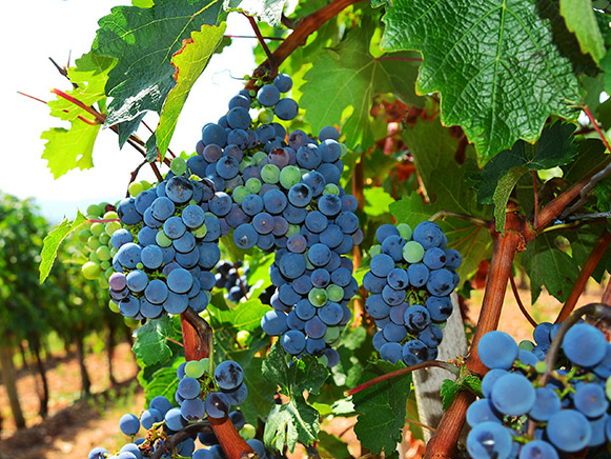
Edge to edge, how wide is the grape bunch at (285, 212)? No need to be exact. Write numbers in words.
Eight centimetres.
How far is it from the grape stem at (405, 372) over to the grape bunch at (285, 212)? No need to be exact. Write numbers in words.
Twelve centimetres.
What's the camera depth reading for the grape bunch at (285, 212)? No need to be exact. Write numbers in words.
Forty-five centimetres.
